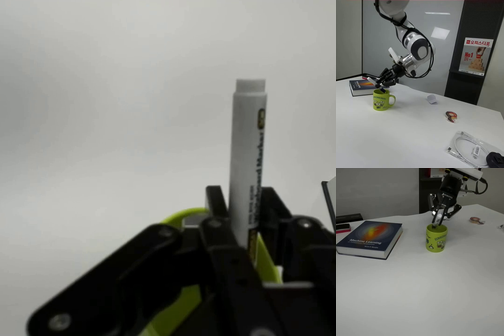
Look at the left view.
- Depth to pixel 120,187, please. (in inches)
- 11.8 in
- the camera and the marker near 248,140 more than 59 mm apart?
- yes
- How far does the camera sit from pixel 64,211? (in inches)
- 10.9 in
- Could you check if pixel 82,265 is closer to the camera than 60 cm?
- yes
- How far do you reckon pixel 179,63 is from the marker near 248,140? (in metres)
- 0.276 m
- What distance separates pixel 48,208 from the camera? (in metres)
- 0.274 m
